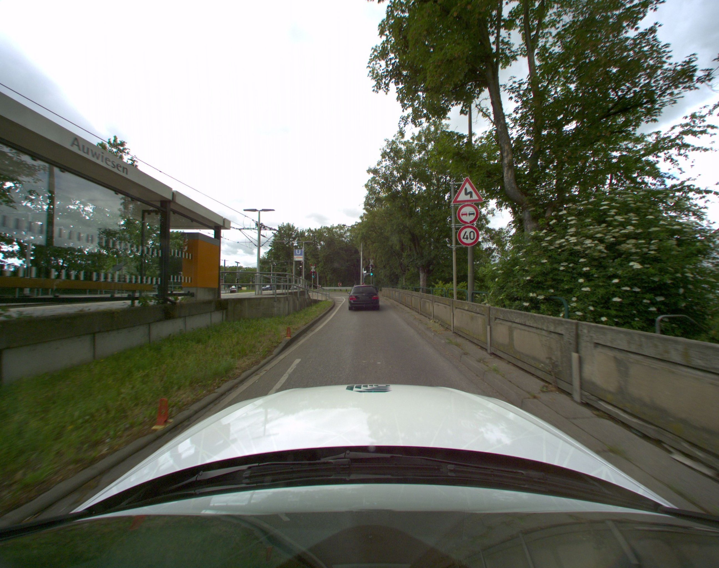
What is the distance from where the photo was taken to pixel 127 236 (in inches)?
953

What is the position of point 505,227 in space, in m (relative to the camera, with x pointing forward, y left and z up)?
(10.38, -5.45, 2.08)

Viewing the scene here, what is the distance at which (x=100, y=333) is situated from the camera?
4.81 meters

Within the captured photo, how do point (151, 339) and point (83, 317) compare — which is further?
point (151, 339)

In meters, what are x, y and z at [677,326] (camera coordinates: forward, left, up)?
(6.60, -7.68, -1.08)

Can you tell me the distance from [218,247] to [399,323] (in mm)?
6717

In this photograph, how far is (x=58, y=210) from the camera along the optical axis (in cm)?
2382

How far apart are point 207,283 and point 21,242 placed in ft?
91.5

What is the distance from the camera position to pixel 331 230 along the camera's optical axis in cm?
5278

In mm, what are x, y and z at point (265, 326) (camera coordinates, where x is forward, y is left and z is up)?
(8284, 3045, -1331)

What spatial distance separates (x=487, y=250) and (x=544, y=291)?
17.9 m

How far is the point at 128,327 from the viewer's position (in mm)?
5371

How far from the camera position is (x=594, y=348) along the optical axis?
9.34ft

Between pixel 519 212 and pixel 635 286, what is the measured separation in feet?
13.9

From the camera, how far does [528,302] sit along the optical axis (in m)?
7.70

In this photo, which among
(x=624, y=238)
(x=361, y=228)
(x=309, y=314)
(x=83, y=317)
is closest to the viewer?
(x=83, y=317)

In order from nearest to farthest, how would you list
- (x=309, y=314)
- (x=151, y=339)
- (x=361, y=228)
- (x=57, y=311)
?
(x=57, y=311) → (x=151, y=339) → (x=309, y=314) → (x=361, y=228)

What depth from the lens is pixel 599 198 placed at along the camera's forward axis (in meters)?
7.23

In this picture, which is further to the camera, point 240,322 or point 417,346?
point 240,322

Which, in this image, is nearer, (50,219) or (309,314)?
(309,314)

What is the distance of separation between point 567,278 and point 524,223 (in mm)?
2351

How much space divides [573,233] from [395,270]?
1105 inches

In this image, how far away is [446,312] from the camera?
779 cm
